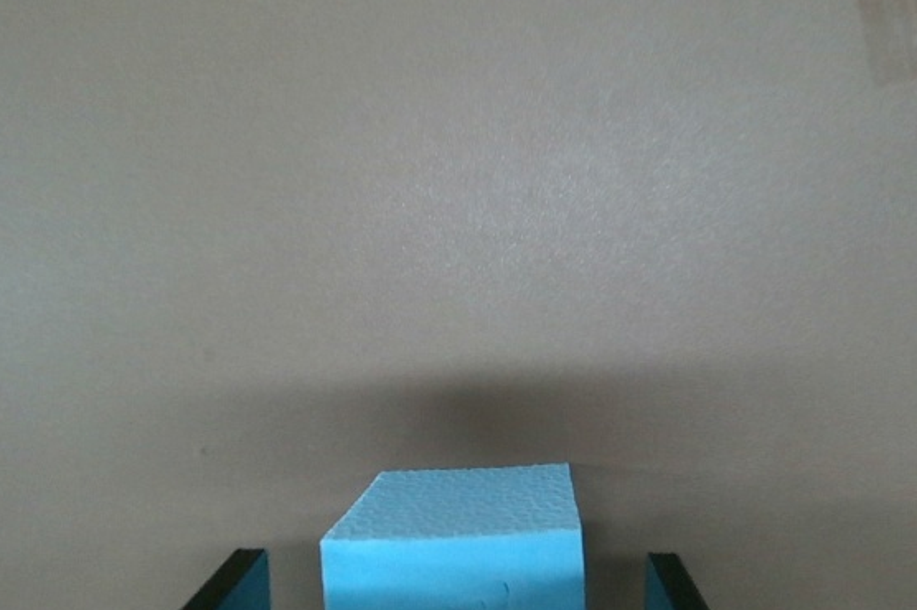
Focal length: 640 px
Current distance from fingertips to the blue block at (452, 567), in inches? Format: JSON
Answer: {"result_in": 1.2}
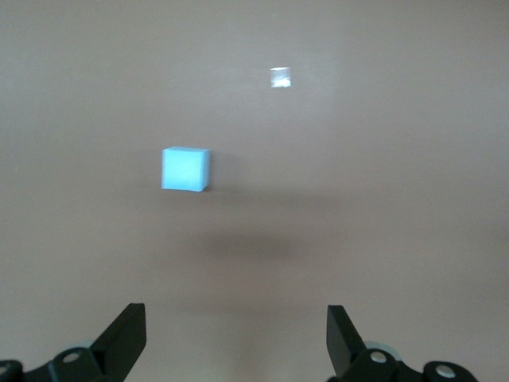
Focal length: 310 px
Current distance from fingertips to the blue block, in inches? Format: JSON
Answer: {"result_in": 13.4}
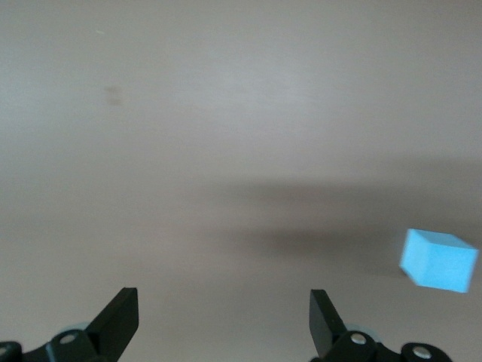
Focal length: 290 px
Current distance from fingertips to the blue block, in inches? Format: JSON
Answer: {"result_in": 13.7}
